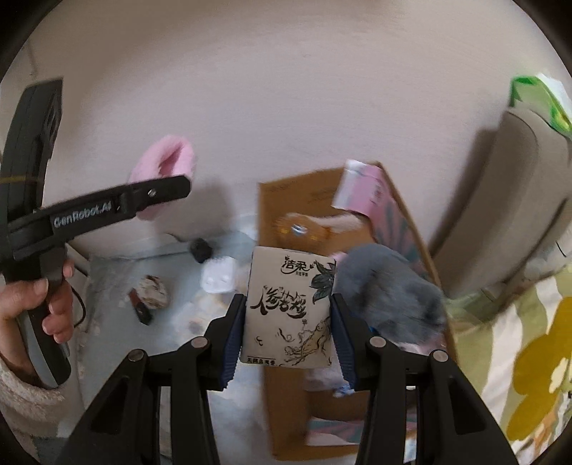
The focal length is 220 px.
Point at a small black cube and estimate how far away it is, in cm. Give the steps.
Position in the image: (201, 249)
Opposite edges: (194, 239), (207, 260)
Size in pixels = √((207 − 194)² + (260 − 239)²) = 25 px
True size ≈ 4.2 cm
Depth = focal length × true size / size in pixels = 220 × 4.2 / 25 = 37.0 cm
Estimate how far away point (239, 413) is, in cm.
22.0
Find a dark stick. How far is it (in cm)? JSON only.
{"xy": [142, 312], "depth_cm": 30.7}
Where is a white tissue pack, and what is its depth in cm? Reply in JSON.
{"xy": [290, 308], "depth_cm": 10.6}
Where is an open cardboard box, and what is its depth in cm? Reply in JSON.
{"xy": [322, 194], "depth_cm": 28.8}
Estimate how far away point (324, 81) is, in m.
0.175
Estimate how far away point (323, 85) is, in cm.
17.9
